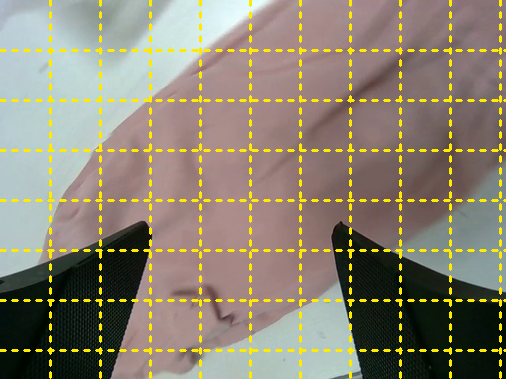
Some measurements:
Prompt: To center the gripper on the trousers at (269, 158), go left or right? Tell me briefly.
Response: Looks like right.

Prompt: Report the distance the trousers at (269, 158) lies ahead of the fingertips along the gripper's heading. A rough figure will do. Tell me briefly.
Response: Looks like 10 cm.

